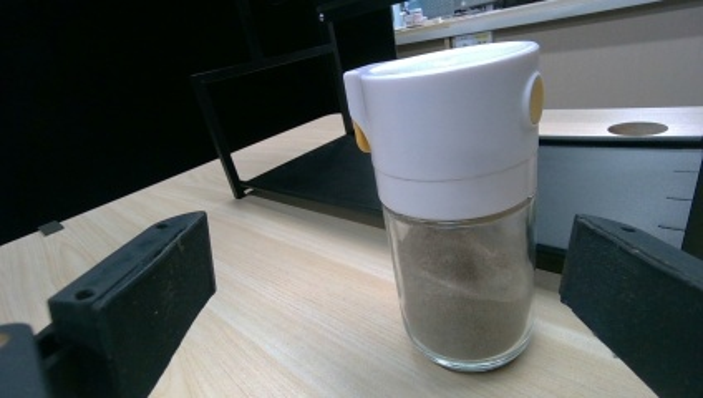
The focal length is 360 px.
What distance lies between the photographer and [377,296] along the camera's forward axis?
228 millimetres

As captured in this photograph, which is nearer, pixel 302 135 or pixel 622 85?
pixel 302 135

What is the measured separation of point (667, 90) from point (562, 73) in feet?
1.100

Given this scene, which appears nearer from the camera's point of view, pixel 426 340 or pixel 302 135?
pixel 426 340

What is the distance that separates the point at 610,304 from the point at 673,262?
0.63 inches

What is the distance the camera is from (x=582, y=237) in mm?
84

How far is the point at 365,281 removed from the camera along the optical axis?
0.800 feet

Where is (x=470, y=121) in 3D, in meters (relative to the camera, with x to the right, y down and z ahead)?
(0.038, -0.025, 0.116)

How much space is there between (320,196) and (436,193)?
0.778 feet

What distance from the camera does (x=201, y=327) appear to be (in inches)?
9.22

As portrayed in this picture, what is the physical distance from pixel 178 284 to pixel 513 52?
0.378ft

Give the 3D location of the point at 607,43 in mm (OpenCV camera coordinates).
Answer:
(929, -561, 1294)

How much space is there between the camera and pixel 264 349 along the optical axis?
20.7cm

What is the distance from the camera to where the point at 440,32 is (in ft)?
5.220

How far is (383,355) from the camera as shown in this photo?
0.609ft

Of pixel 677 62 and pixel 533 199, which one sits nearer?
pixel 533 199

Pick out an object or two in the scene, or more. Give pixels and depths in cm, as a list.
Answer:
- shaker (451,206): 13.2 cm

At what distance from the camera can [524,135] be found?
0.124 m
